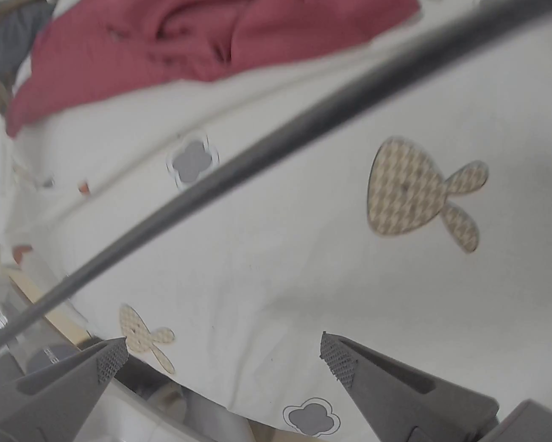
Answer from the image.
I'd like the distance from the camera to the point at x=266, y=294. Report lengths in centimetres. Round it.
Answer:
15
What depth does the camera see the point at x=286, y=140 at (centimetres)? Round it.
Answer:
14
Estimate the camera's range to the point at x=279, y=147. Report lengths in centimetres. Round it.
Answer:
14
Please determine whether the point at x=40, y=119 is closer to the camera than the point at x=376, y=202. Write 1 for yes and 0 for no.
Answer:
0
